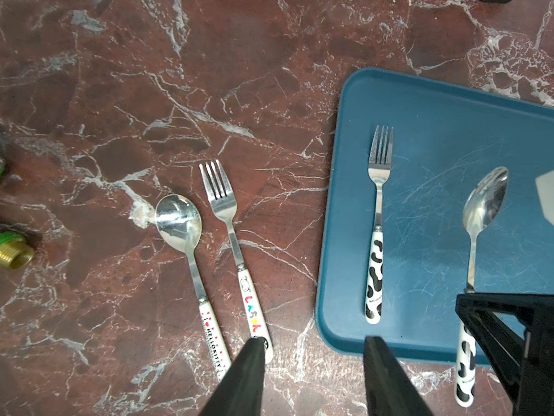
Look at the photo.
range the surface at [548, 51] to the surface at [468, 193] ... 21.4 cm.
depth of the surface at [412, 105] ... 27.4 cm.
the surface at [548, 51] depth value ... 28.6 cm.
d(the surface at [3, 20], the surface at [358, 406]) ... 47.5 cm.
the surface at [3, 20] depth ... 27.7 cm.
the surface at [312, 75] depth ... 28.0 cm.
